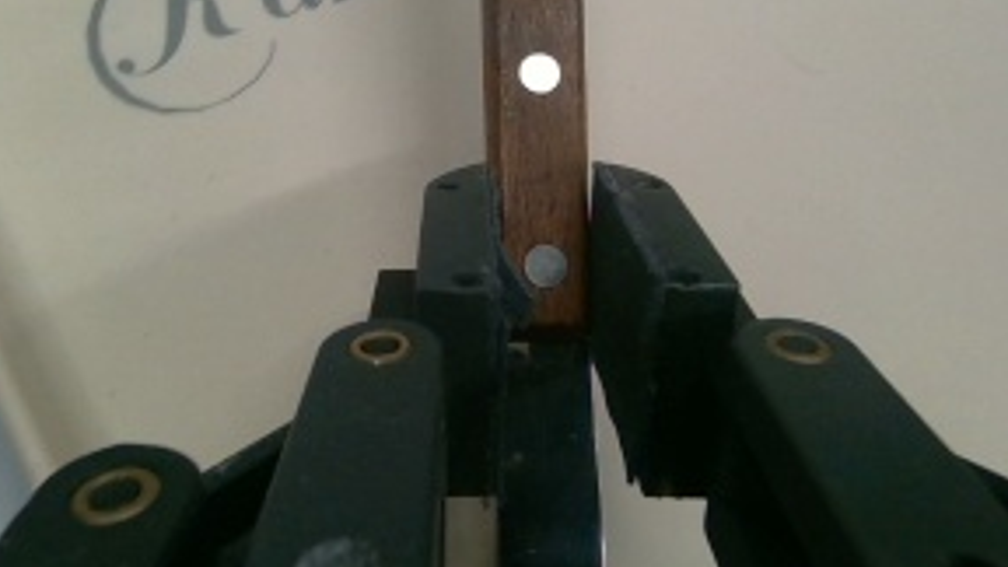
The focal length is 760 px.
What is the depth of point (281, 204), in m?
0.120
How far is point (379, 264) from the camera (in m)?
0.122
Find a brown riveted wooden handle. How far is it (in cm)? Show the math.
Position in the image: (540, 124)
Endpoints: (483, 68), (581, 64)
Size in the image = √((581 - 483)² + (68 - 64)²) = 98 px
Actual size ≈ 1.3 cm
Depth = focal length · actual size / size in the image = 760 · 1.3 / 98 = 10.1 cm
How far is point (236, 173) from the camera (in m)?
0.120
